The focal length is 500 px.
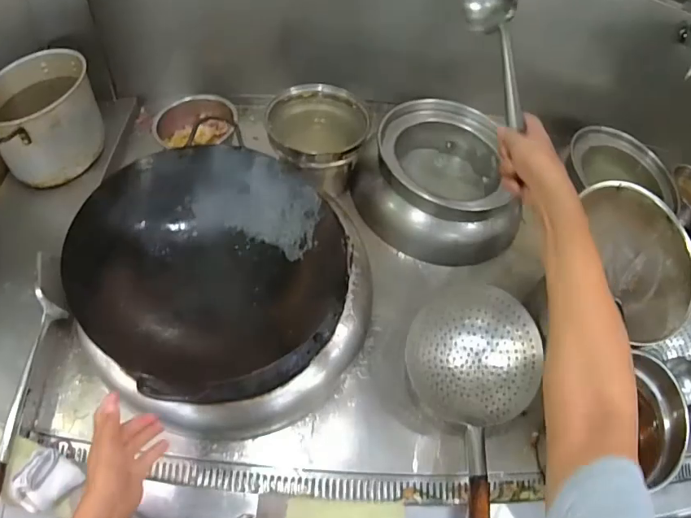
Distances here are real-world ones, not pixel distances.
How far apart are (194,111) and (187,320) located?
607 mm

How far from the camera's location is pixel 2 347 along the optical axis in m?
0.77

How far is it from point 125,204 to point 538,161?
0.65 metres

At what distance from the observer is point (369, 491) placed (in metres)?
0.77

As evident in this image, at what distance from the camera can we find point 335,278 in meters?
0.82

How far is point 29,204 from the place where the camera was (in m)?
0.99

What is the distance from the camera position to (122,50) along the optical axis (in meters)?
1.13

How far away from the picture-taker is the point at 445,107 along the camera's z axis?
3.546ft

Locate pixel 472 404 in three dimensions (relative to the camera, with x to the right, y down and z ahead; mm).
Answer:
(234, 254, 849)

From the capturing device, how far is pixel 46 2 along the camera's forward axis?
3.111ft

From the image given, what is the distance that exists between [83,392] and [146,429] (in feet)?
1.14

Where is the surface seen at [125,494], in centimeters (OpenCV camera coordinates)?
(-23.4, 26.2, 46.7)

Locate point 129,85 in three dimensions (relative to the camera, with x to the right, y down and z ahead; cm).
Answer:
(-57.9, -49.1, 122.9)

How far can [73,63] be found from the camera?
3.320 ft

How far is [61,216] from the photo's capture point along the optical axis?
38.07 inches
